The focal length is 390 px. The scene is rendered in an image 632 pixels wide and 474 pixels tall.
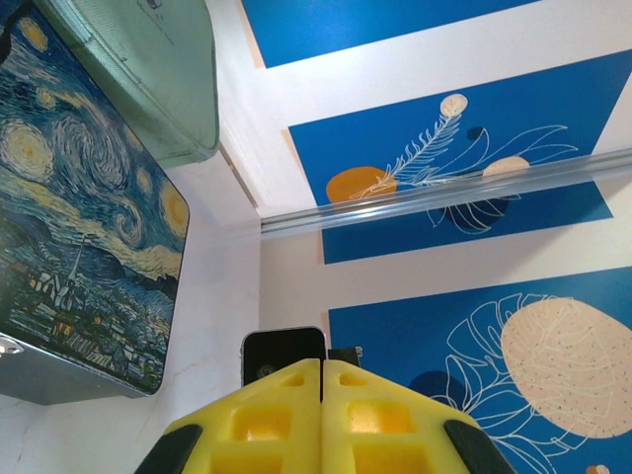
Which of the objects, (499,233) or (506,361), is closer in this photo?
(506,361)

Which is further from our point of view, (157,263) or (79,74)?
(157,263)

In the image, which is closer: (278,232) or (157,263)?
(157,263)

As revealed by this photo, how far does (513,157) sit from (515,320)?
1.166 ft

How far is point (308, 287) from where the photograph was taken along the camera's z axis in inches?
34.28

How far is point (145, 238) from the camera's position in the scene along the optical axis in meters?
0.291

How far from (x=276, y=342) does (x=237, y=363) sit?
47.4 centimetres

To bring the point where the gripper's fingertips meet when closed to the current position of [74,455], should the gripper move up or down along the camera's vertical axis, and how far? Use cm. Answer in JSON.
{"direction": "down", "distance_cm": 13.4}

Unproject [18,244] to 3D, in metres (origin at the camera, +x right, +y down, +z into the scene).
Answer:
(-0.145, 0.004, 0.187)

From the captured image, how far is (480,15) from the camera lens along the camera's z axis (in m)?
0.586

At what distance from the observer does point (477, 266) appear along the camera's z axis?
81.8cm

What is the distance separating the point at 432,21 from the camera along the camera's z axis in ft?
1.926

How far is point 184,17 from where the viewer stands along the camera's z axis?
1.407 feet

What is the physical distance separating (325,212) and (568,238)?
1.735 feet

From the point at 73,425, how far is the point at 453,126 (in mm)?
749

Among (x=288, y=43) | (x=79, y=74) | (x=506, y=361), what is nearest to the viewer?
(x=79, y=74)

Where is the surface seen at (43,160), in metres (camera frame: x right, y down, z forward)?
(-0.149, -0.042, 0.210)

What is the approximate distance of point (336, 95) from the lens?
687 millimetres

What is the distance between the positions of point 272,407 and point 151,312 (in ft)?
0.788

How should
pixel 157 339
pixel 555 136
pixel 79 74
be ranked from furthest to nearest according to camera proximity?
pixel 555 136 → pixel 157 339 → pixel 79 74

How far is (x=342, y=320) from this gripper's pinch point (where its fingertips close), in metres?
0.736

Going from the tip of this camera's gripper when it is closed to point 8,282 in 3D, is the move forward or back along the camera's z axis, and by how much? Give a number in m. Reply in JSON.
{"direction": "forward", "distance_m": 0.085}

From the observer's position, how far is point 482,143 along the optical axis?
31.86 inches

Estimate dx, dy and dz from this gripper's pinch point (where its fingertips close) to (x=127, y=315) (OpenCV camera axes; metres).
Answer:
(-0.127, 0.018, 0.163)

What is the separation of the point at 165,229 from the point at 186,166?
10.88 inches

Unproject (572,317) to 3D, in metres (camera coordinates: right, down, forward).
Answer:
(0.483, 0.153, 0.726)

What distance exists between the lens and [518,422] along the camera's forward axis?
2.141ft
